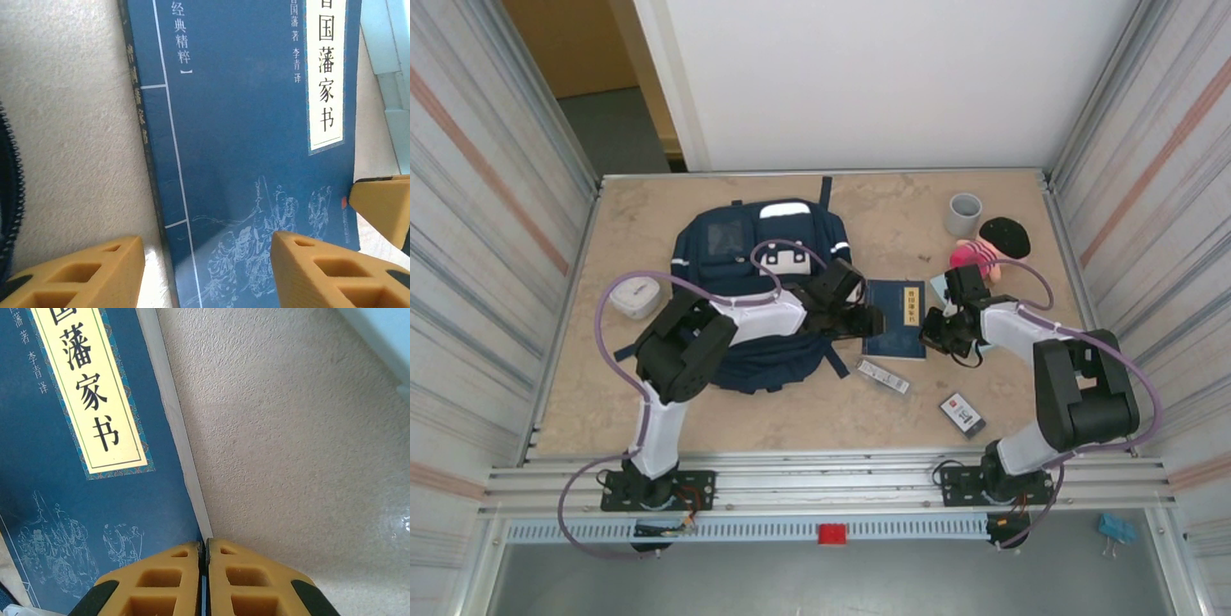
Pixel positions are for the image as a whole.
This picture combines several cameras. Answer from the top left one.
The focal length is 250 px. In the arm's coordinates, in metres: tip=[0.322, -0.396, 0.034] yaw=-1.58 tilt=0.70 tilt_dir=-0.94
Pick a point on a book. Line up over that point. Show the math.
Book: at (256, 160)
Spot straight below the gripper: (193, 236)
Gap right in the picture ≈ 0.032 m
Gap up in the picture ≈ 0.028 m
Picture right, in the arm's axes = (cos(yaw), sin(yaw)) = (cos(-1.58), sin(-1.58)) = (-0.009, -1.000)
Picture up, in the arm's axes = (-sin(yaw), cos(yaw)) = (1.000, -0.009)
Move = gap right · picture right + gap up · picture up = 0.032 · (-0.009, -1.000) + 0.028 · (1.000, -0.009) = (0.028, -0.032) m
New position = tip + move = (0.322, -0.396) + (0.028, -0.032) = (0.350, -0.428) m
Length of the move = √(0.028² + (-0.032)²) = 0.043 m
Already lined up (within 0.02 m)? 0.043 ≥ 0.02, so no
